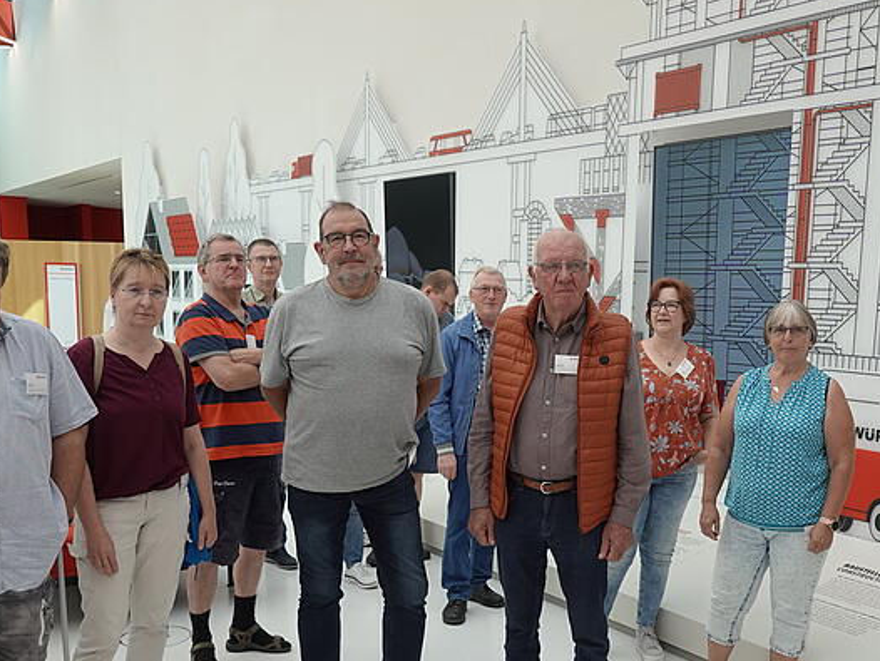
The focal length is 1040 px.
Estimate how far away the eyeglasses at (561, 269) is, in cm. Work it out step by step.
Edge pixels: (531, 269), (592, 270)
Physical size ≈ 18.7 cm
Apparent size = √((592 - 531)² + (270 - 269)²) = 61 px
Distance from the camera = focal length · physical size / apparent size = 1040 · 18.7 / 61 = 318.8 cm
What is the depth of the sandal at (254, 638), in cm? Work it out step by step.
Edge pixels: (225, 642), (292, 644)
Physical size ≈ 29.4 cm
Apparent size = √((292 - 225)² + (644 - 642)²) = 67 px
Distance from the camera = focal length · physical size / apparent size = 1040 · 29.4 / 67 = 456.4 cm
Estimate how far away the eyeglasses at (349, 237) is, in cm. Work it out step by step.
Edge pixels: (320, 239), (377, 237)
Physical size ≈ 18.3 cm
Apparent size = √((377 - 320)² + (239 - 237)²) = 57 px
Distance from the camera = focal length · physical size / apparent size = 1040 · 18.3 / 57 = 333.9 cm
